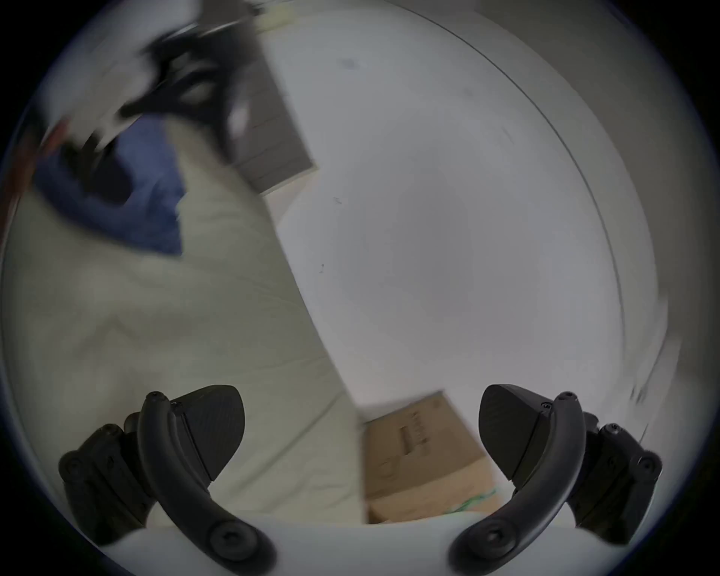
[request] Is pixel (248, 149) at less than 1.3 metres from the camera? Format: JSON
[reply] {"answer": true}
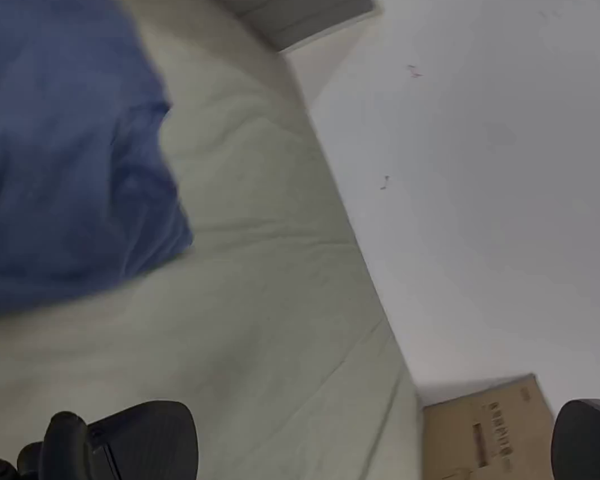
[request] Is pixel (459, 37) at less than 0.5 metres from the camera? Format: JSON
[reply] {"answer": false}
